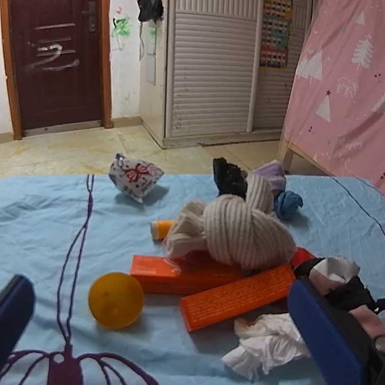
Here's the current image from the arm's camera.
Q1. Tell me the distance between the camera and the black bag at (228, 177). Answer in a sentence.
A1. It's 33.7 centimetres away.

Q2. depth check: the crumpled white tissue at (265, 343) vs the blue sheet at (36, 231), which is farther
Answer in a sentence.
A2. The blue sheet is the more distant one.

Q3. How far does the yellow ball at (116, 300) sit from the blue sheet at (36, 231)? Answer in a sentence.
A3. That's roughly 15.2 centimetres.

